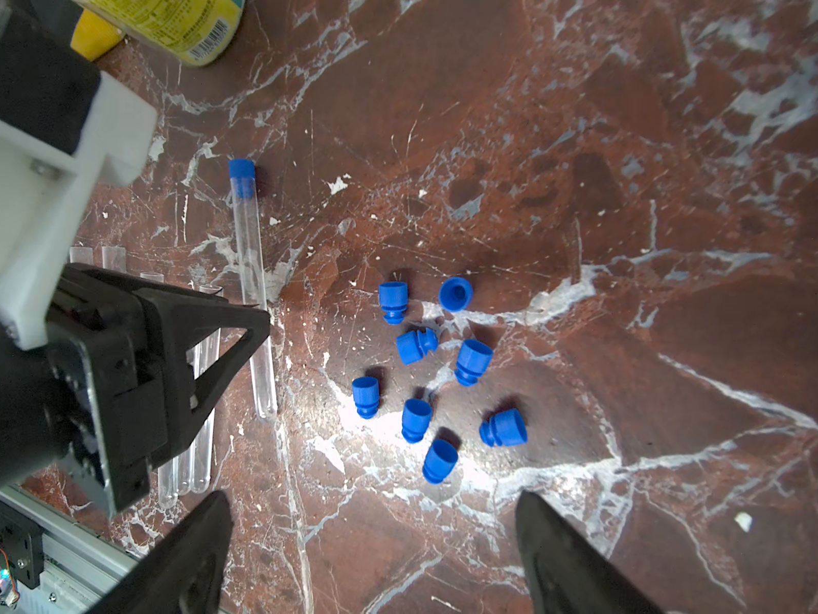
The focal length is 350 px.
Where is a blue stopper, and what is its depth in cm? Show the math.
Location: (502, 431)
Endpoints: (480, 435), (525, 425)
Span in the image = √((525 - 480)² + (435 - 425)²) = 46 px
Real span ≈ 2.2 cm
Depth = focal length × real span / span in the image = 350 × 2.2 / 46 = 16.7 cm
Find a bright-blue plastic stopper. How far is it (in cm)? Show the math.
Location: (420, 342)
Endpoints: (398, 353), (436, 336)
Span in the image = √((436 - 398)² + (353 - 336)²) = 42 px
Real span ≈ 2.1 cm
Depth = focal length × real span / span in the image = 350 × 2.1 / 42 = 17.5 cm
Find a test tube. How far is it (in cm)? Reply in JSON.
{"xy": [243, 169], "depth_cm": 21.6}
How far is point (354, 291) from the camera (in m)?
0.208
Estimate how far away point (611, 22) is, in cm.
14.9
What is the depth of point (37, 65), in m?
0.103
